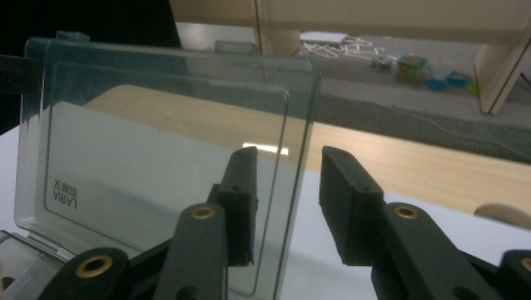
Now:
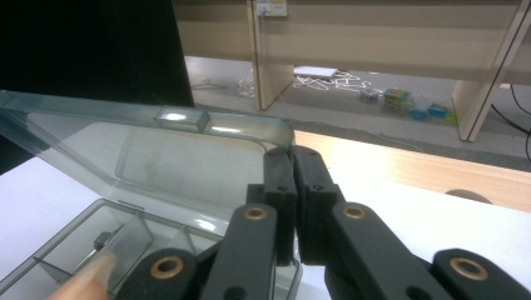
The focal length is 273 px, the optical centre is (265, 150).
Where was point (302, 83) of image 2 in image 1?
[309, 50]
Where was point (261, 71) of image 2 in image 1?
[263, 38]
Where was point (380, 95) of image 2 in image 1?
[393, 63]
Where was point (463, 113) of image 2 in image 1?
[487, 81]
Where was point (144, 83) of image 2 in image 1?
hidden
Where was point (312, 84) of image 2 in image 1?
[320, 51]
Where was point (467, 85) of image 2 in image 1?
[494, 50]
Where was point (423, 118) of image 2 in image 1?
[441, 87]
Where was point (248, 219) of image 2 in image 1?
on the gripper
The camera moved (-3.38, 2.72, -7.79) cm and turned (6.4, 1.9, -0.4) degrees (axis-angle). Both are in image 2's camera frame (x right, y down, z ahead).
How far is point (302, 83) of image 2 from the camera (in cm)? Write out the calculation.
In image 1: (309, 50)
Lens distortion: small
With the camera's turn undone = (309, 50) rotated by (-6.4, -1.9, 0.4) degrees = (299, 84)
Shift in x = 299 - 302 = -3 px, too small to triangulate
Depth ≈ 212.5 cm
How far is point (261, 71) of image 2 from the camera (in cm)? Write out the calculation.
In image 1: (263, 38)
Lens distortion: small
With the camera's turn undone = (263, 38) rotated by (-6.4, -1.9, 0.4) degrees = (255, 72)
Shift in x = 255 - 261 = -6 px, too small to triangulate
Depth ≈ 165.8 cm
